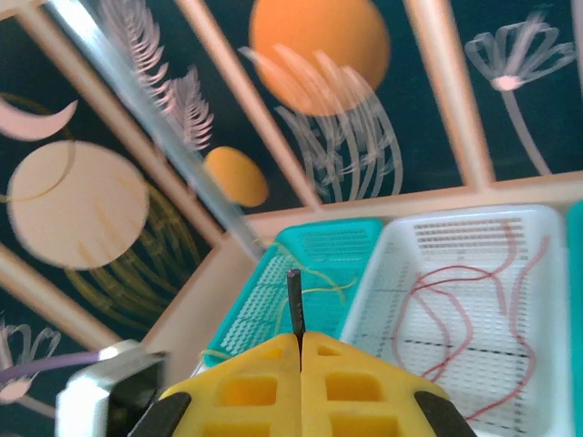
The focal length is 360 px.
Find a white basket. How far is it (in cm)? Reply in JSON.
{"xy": [417, 245], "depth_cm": 66.0}
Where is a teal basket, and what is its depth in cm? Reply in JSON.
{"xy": [334, 249], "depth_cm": 78.7}
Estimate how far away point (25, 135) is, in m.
0.64
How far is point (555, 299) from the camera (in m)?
0.42
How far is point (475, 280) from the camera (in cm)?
59.9
